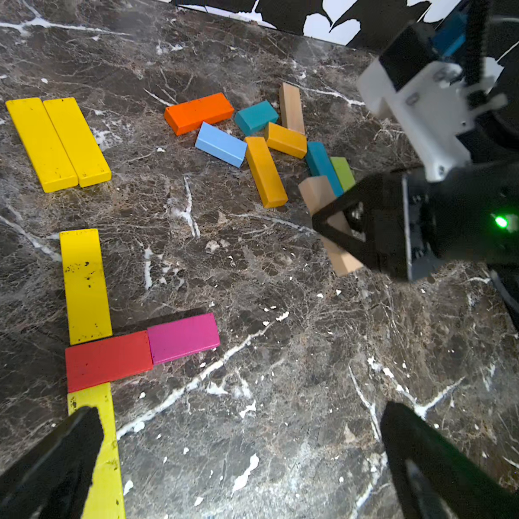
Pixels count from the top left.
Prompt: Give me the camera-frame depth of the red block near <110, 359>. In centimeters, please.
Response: 22.4 centimeters

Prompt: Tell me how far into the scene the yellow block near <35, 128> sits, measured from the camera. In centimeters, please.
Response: 27.2 centimeters

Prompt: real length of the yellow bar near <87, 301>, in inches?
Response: 3.5 inches

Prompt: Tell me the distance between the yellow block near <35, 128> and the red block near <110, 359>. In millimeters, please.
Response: 212 millimeters

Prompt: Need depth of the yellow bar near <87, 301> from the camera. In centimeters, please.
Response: 23.3 centimeters

